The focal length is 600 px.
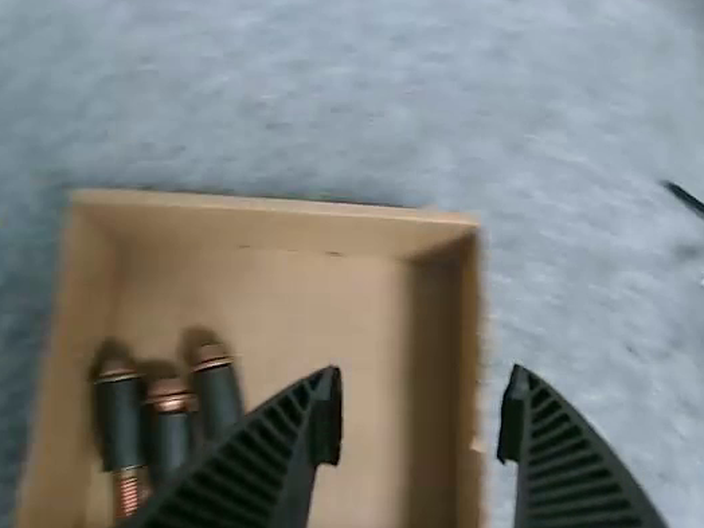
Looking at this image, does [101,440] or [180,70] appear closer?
[101,440]

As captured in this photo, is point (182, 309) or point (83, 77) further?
point (83, 77)

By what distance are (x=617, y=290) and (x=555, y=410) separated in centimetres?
18.1

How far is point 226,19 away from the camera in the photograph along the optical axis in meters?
0.306

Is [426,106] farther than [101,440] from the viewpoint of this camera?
Yes

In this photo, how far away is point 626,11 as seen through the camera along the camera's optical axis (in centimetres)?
30.7

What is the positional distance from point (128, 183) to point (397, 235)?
12.9 cm

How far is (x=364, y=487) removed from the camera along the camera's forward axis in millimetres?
249

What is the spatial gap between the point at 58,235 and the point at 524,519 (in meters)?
0.253

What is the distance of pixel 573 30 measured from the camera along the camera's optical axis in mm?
305

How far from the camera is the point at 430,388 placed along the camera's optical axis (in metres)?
0.259

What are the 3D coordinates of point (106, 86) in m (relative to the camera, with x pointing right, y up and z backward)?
(-0.116, 0.084, -0.297)

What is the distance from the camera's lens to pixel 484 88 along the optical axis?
0.297m

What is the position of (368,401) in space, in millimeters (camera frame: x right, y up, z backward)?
(7, -59, -258)

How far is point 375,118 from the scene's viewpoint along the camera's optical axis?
0.293m

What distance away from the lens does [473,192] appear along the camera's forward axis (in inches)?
11.13

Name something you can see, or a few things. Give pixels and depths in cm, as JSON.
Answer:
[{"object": "sleeved bolts", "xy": [159, 414], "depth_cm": 24.3}, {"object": "box", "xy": [266, 207], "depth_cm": 22.8}]

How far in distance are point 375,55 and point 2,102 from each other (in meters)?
0.177
